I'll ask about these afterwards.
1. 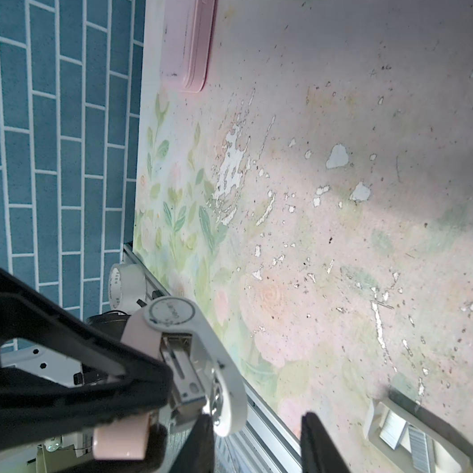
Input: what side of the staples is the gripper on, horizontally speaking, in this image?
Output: left
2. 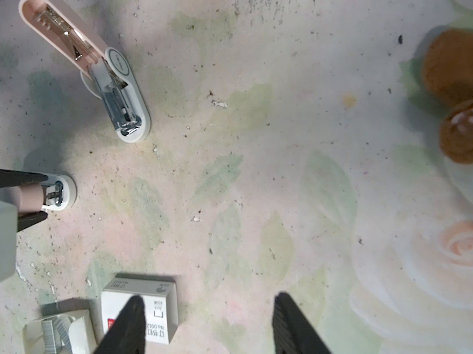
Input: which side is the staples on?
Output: left
